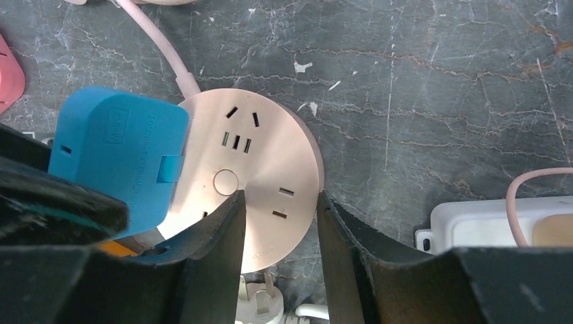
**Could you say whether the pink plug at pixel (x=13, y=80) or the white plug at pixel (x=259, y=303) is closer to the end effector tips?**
Closer one's the white plug.

